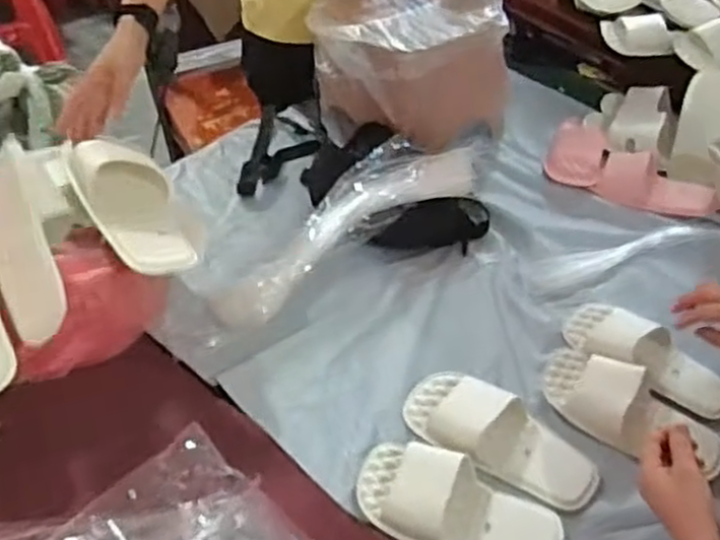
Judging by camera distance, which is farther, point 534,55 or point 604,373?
point 534,55

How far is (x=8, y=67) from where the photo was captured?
138.8 cm

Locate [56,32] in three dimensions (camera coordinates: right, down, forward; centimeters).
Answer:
(-85.8, -69.5, 230.7)

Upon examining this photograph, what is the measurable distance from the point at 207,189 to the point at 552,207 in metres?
0.519

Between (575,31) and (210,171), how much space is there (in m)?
0.690

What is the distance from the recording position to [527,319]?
0.970m

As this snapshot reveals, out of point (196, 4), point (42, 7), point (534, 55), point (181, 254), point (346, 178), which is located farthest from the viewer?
point (42, 7)

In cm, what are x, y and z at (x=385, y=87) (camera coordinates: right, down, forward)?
(4.2, -26.6, 107.9)

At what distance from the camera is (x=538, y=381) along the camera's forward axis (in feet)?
2.946

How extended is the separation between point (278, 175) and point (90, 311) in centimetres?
36.9

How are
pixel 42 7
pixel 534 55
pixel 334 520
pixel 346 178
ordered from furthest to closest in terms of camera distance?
1. pixel 42 7
2. pixel 534 55
3. pixel 346 178
4. pixel 334 520

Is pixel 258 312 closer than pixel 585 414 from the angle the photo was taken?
No

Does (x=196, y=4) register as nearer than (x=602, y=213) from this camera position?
No

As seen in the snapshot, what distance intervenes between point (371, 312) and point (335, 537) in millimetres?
310

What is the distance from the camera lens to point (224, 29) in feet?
5.607

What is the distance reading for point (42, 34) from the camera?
228.2cm

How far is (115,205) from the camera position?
908 millimetres

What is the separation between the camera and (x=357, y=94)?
3.624 ft

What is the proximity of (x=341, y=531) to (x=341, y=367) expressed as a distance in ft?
0.702

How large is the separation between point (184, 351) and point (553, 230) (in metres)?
0.523

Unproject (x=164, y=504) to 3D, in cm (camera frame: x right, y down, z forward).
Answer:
(-18.4, 22.9, 79.3)

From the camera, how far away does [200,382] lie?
0.936 m

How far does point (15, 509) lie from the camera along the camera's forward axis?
107.4cm
